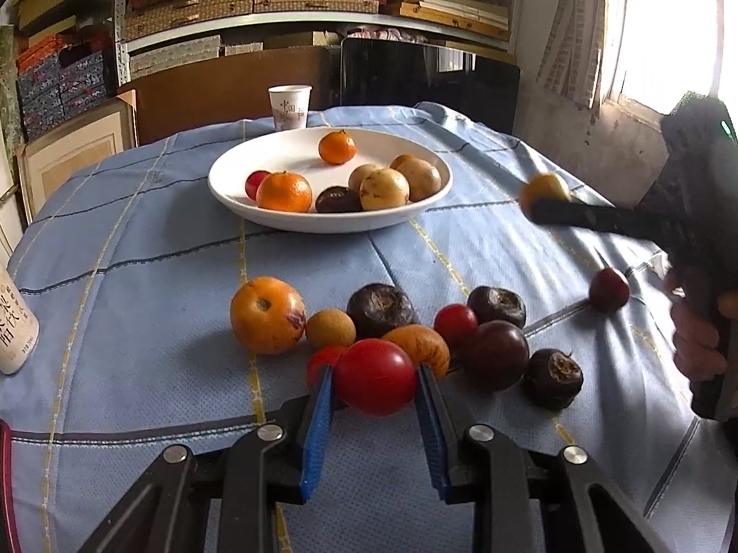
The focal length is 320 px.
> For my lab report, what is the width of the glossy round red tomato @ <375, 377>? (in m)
0.030 m
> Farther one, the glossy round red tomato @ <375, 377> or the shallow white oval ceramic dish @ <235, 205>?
the shallow white oval ceramic dish
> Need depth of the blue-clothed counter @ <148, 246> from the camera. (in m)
0.241 m
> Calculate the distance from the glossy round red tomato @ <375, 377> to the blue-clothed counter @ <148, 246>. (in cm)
26.3 cm
